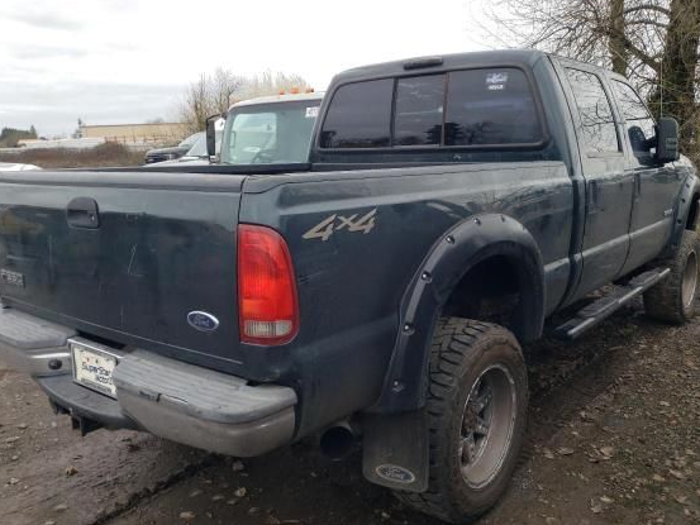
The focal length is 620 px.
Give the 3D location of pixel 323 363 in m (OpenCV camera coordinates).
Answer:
(-0.09, 0.35, 2.13)

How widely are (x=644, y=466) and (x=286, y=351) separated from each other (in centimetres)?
232

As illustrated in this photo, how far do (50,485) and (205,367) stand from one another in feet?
5.51

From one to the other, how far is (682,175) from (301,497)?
4.34 m

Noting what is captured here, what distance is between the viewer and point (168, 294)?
2213 millimetres

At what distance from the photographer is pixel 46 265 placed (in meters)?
2.68

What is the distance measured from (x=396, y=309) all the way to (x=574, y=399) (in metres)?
2.29

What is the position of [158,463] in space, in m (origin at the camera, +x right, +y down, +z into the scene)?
(-1.06, 1.11, 3.43)

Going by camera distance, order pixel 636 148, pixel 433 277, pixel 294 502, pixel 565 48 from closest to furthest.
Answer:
pixel 433 277 → pixel 294 502 → pixel 636 148 → pixel 565 48

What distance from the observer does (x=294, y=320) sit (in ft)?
6.65

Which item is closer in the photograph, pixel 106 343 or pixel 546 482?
pixel 106 343

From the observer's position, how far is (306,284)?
204 cm

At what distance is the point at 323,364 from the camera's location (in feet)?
7.00

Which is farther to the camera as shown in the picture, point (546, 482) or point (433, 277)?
point (546, 482)

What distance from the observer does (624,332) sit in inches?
218

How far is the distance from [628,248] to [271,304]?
3.23 meters

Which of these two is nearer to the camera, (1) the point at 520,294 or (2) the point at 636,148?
(1) the point at 520,294

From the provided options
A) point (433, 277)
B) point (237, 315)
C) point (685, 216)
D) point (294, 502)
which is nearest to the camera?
point (237, 315)

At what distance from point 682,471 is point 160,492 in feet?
8.83

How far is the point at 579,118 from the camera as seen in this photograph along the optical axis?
3717mm

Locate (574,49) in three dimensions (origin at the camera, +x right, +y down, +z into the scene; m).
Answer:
(4.04, -3.84, 11.35)

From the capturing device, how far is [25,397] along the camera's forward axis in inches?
170

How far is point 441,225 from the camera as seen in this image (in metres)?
2.55
